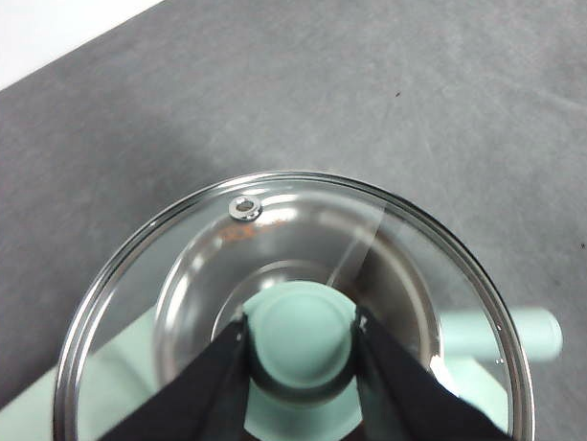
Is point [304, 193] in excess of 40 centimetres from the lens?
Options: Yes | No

No

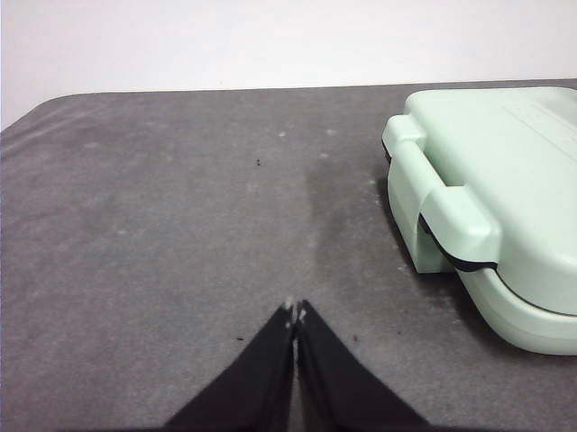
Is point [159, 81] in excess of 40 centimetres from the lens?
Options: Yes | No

Yes

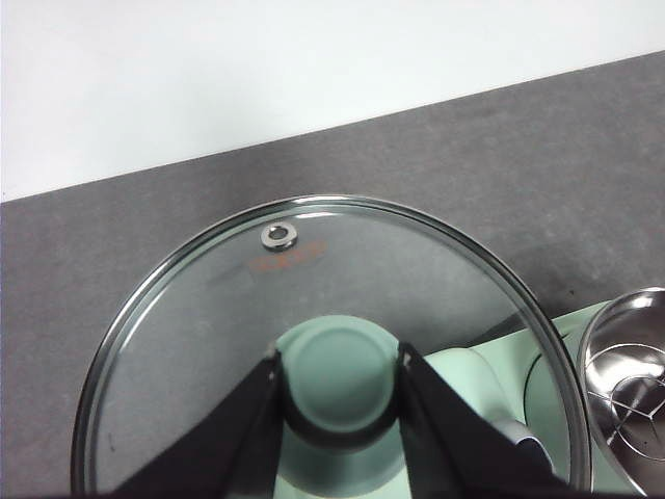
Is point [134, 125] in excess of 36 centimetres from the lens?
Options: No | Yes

Yes

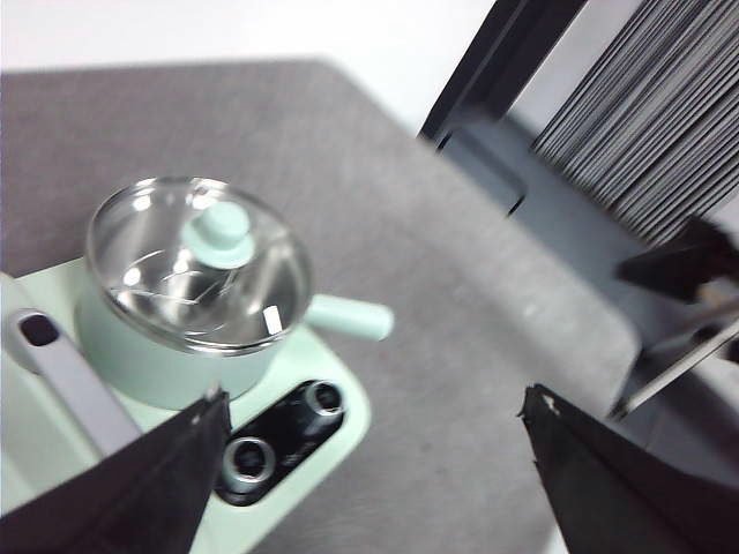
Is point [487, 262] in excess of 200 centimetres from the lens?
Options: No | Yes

No

